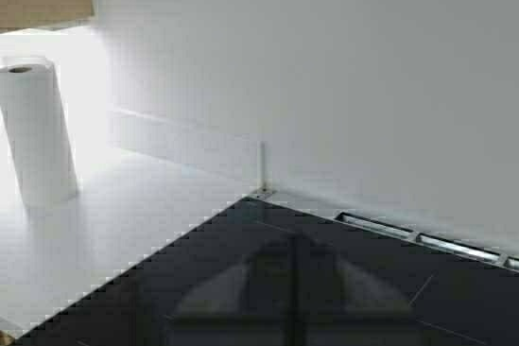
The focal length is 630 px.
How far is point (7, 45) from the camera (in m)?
1.305
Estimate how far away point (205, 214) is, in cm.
109.7
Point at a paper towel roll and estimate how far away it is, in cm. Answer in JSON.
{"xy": [38, 132], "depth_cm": 107.2}
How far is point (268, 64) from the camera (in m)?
1.070
